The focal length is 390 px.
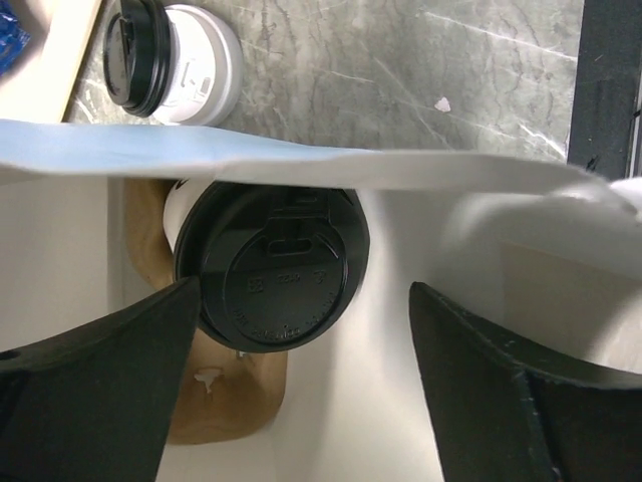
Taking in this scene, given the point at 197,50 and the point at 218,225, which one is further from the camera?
the point at 197,50

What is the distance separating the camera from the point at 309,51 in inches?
10.88

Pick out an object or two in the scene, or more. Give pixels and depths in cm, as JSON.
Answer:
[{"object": "takeout coffee", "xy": [272, 265], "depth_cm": 15.7}]

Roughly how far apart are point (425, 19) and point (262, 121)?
5.17 inches

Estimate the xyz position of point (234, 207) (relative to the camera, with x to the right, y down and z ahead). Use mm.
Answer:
(-31, -13, 142)

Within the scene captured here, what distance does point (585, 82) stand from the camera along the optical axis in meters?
0.221

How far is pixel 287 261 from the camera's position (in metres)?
0.158

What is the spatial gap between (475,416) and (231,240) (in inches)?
3.86

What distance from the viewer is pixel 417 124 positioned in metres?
0.257

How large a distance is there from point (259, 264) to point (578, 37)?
22.0cm

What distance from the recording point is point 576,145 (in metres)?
0.228

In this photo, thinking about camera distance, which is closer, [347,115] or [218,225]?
[218,225]

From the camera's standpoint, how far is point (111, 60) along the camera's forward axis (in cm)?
31.1

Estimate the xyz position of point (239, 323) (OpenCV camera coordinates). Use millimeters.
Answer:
(-33, 33, 160)

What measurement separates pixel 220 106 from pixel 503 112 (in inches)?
7.72

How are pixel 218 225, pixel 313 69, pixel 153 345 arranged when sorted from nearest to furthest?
pixel 153 345, pixel 218 225, pixel 313 69

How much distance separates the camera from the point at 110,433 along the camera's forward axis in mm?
88

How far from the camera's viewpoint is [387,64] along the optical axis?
25.9cm
